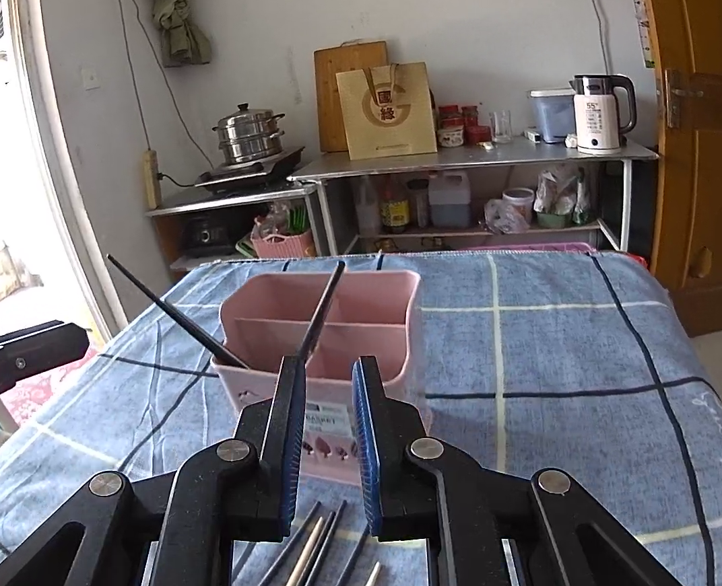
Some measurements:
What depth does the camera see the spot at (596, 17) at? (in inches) 45.0 in
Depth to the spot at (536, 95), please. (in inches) 46.9 in
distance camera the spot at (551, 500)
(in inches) 2.6 in
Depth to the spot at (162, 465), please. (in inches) 13.0 in
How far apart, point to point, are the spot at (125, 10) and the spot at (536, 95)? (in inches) 63.2 in
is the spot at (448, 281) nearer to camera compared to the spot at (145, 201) yes
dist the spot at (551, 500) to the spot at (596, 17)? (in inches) 69.6 in
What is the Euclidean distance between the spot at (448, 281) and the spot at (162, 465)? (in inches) 16.4 in
